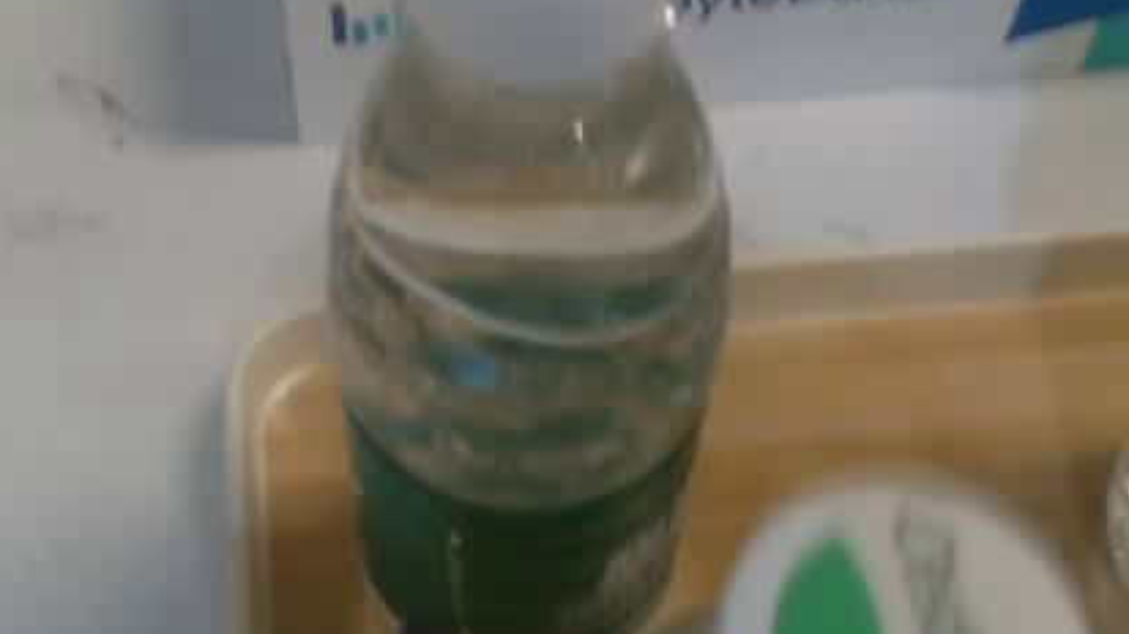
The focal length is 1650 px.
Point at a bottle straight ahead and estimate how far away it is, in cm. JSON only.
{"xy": [523, 280], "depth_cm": 21.0}
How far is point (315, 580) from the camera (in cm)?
34.0
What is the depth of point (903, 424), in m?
0.37
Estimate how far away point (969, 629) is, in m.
0.14
